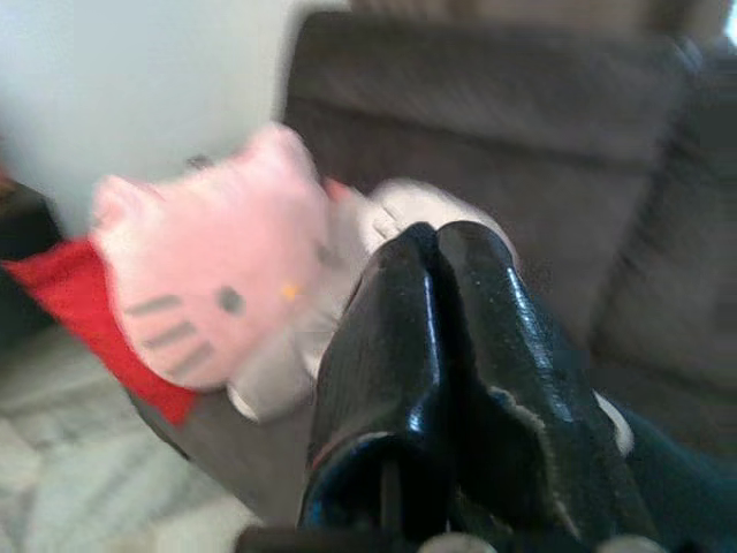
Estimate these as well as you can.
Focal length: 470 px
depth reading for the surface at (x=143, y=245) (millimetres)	687
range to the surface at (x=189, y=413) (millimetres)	814
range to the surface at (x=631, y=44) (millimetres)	857
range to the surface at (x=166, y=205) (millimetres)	709
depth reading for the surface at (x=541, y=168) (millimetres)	872
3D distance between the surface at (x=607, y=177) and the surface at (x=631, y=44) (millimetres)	255
